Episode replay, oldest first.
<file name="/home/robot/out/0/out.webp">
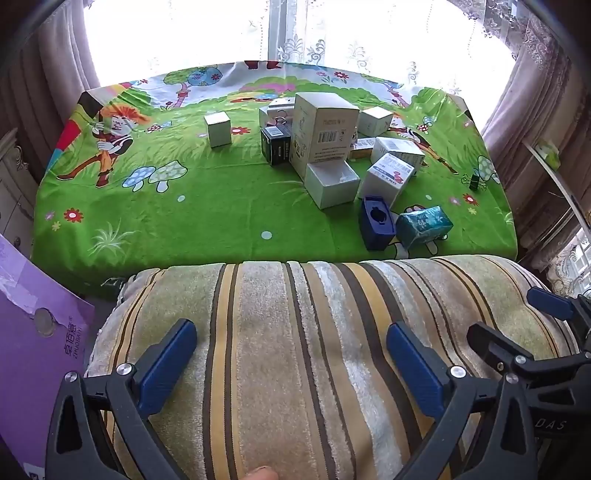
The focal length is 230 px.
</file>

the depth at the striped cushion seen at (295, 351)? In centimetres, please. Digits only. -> 10.1
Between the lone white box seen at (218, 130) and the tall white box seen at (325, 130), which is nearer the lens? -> tall white box
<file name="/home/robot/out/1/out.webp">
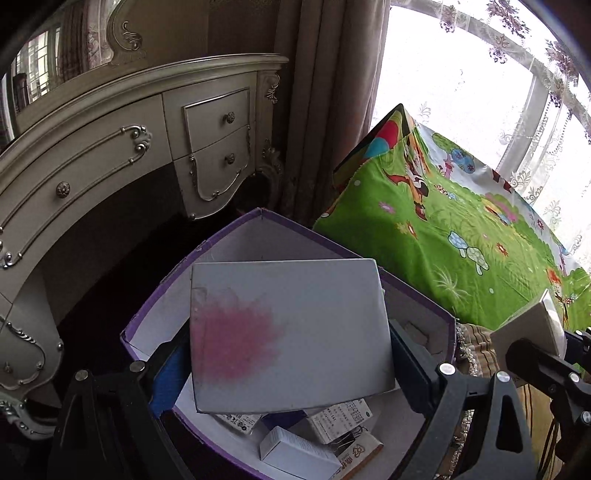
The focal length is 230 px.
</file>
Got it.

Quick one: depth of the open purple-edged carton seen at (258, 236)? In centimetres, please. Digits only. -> 32.7
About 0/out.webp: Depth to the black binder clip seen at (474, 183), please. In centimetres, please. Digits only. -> 29.2
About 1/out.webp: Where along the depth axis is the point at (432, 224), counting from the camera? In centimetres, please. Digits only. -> 33.1
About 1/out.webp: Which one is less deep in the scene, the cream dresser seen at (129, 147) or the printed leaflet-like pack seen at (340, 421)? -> printed leaflet-like pack
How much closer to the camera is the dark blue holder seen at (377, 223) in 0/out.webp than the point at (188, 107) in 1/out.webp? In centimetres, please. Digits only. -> 12.8
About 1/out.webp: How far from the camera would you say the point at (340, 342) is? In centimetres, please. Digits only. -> 8.8
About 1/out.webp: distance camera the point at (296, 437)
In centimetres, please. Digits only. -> 19.6
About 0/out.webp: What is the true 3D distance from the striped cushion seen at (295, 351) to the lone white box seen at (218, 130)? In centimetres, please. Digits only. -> 30.0
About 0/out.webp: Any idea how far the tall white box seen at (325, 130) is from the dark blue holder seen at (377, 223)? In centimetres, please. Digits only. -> 10.4
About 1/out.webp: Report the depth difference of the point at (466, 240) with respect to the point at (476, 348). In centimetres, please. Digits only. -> 14.5
